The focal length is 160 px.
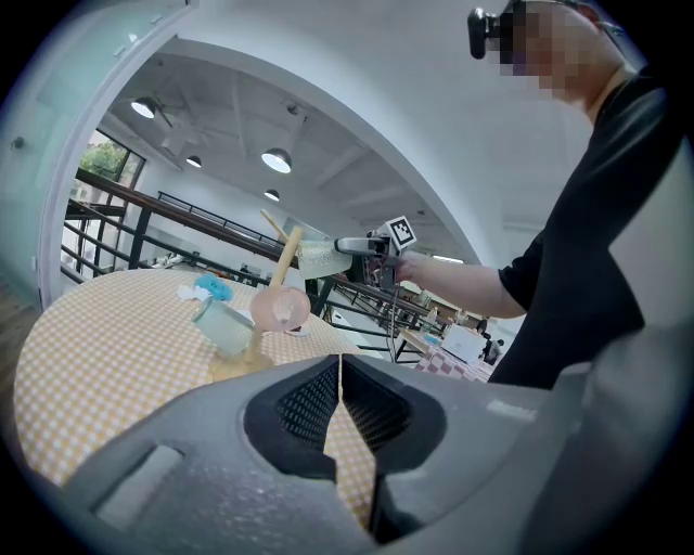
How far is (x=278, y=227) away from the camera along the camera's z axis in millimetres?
267

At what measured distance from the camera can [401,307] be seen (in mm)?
1670

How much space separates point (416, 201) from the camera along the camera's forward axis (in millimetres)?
3865

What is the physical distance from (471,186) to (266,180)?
18.173 ft

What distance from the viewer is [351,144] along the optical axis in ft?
9.868

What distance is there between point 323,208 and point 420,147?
510.7 centimetres

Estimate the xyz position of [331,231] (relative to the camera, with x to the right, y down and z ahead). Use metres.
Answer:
(-0.447, -1.740, 6.537)

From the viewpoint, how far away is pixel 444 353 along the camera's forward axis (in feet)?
3.770

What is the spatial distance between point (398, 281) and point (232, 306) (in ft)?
1.929

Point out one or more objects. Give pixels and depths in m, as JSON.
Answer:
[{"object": "pink cup", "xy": [280, 310], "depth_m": 0.206}]

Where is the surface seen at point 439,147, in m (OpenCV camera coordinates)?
(1.103, -1.431, 1.421)

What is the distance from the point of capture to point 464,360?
1.120 meters

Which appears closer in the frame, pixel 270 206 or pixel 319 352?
pixel 319 352

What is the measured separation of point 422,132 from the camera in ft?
4.152

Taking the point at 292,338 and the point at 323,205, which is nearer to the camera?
the point at 292,338

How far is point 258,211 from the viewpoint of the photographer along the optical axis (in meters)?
5.374

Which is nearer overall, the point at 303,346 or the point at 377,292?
the point at 303,346

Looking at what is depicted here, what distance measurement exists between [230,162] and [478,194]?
6.389 m
